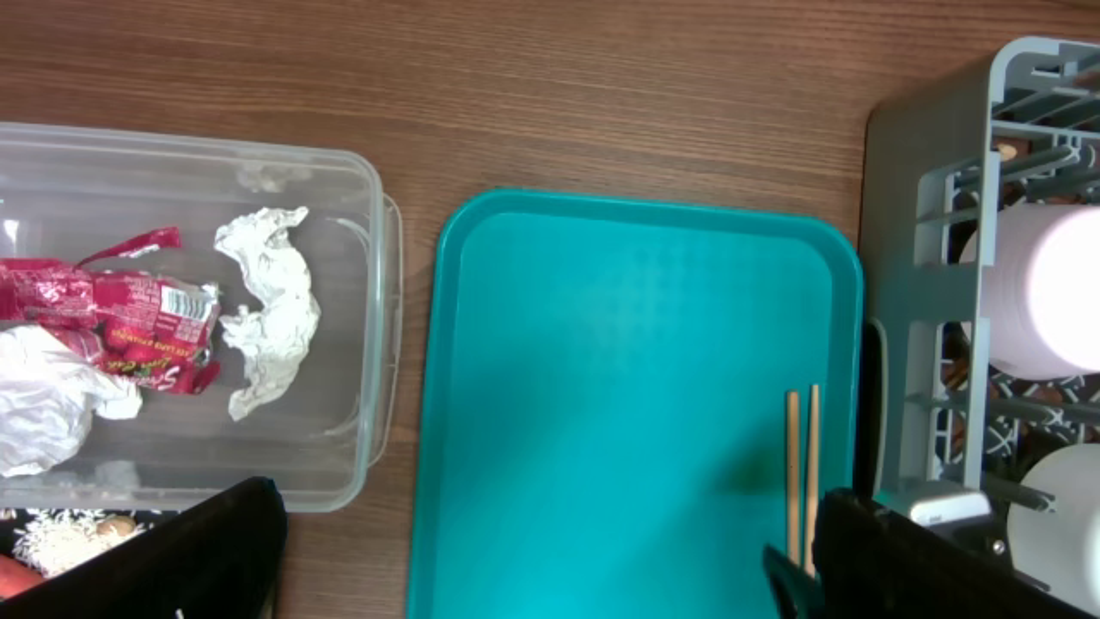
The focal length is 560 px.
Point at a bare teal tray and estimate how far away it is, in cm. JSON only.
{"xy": [636, 317], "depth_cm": 40.1}
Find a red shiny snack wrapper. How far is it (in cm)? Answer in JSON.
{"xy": [131, 318], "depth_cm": 34.7}
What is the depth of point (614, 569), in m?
0.394
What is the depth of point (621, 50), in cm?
40.8
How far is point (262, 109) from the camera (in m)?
0.385
